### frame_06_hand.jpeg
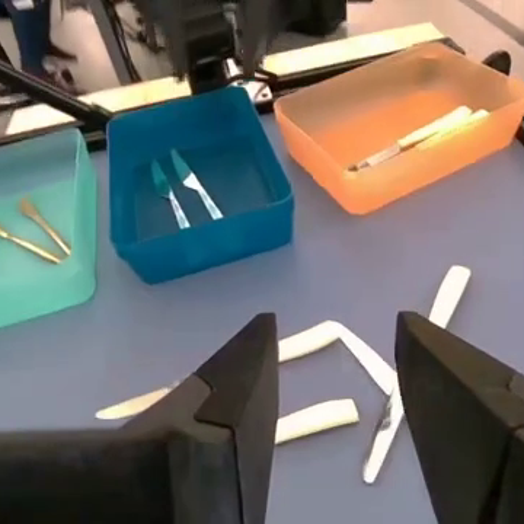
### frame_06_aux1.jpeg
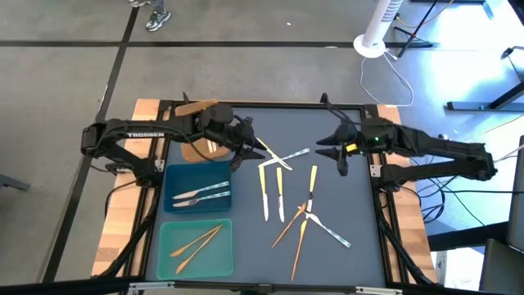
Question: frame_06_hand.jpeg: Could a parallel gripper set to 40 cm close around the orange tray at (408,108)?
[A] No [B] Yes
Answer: B

